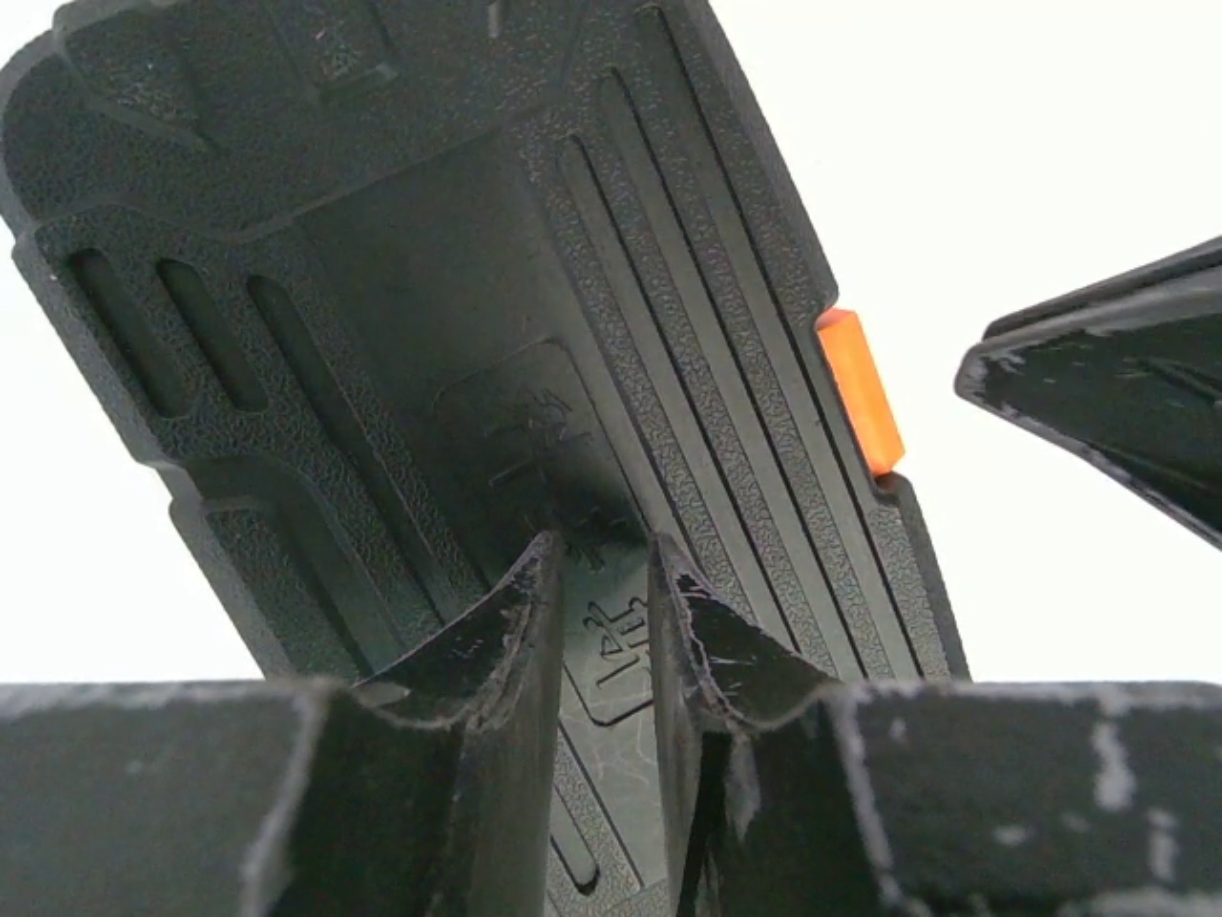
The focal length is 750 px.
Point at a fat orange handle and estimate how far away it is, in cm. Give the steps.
Position in the image: (842, 335)
Edge pixels: (833, 311), (890, 471)
Apparent size = √((890 - 833)² + (471 - 311)²) = 170 px
True size ≈ 3.6 cm
Distance from the camera = focal length × true size / apparent size = 750 × 3.6 / 170 = 15.9 cm
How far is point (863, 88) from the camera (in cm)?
20.6
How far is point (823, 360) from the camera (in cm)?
14.8
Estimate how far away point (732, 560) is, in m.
0.15
